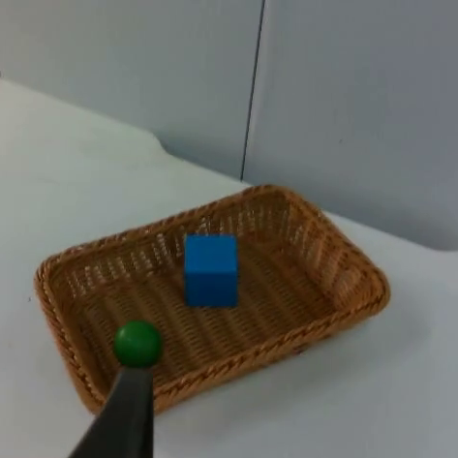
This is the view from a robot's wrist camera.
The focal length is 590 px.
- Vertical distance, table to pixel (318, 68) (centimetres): 16.1
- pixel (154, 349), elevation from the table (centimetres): 4.4
